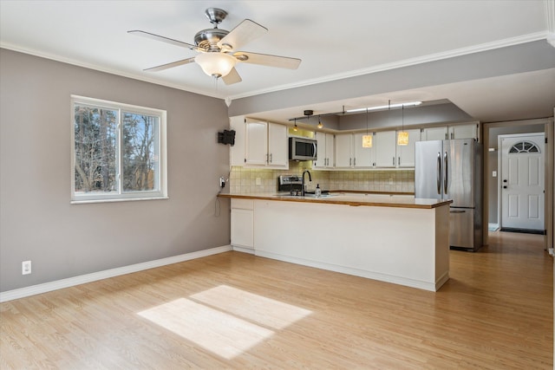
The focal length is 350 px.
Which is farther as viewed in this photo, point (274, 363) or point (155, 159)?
point (155, 159)

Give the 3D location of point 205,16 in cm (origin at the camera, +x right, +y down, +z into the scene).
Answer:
(-55, -129, 264)

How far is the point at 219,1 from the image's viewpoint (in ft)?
7.88

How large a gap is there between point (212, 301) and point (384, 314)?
5.03 feet

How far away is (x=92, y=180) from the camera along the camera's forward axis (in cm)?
390

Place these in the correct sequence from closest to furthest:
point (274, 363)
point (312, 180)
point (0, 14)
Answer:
point (274, 363), point (0, 14), point (312, 180)

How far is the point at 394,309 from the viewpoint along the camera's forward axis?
2996mm

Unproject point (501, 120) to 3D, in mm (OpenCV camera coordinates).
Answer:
(3579, -1025, 5535)

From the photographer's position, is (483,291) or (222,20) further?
(483,291)

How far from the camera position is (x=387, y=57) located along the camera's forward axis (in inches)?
139

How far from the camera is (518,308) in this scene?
118 inches

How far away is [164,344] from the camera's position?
2383 millimetres

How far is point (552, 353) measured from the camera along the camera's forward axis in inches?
87.0

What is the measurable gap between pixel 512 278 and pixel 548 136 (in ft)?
8.95

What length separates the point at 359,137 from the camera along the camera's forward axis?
6.97 m

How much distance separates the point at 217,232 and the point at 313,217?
1627 millimetres

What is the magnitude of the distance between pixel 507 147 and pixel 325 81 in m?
5.49

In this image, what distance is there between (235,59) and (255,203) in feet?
9.24

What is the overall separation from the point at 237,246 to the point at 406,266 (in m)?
2.64

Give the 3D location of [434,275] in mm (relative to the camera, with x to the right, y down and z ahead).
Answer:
(1571, 914, 3479)

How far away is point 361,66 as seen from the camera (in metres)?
3.80

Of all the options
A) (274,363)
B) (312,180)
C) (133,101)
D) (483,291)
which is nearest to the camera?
(274,363)

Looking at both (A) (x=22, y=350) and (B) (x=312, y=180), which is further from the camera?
(B) (x=312, y=180)
